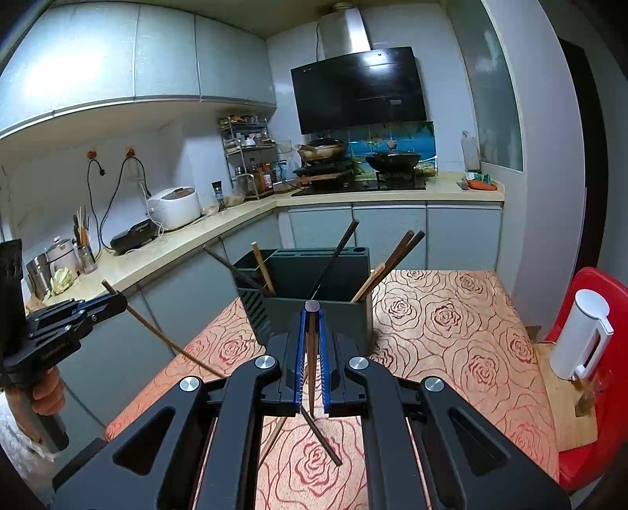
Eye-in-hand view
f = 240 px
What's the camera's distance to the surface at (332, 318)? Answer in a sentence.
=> Along the camera's viewing axis, the surface at (332, 318) is 33.8 cm out.
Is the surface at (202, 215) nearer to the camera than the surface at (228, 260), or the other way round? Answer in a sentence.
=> Looking at the surface at (228, 260) and the surface at (202, 215), the camera sits closer to the surface at (228, 260).
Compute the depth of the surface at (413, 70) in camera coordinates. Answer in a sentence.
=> The surface at (413, 70) has a depth from the camera of 104.0 cm.
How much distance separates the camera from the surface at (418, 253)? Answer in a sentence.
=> Seen from the camera, the surface at (418, 253) lies at a depth of 111.6 cm.
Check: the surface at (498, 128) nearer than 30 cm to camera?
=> Nope.
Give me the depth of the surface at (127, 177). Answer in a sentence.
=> In this image, the depth of the surface at (127, 177) is roughly 106.5 cm.
